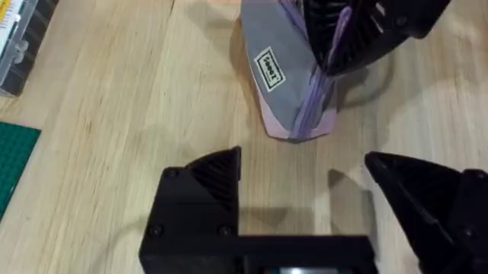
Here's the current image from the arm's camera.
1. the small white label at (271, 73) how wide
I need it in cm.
1.7 cm
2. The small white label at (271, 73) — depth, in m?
0.254 m
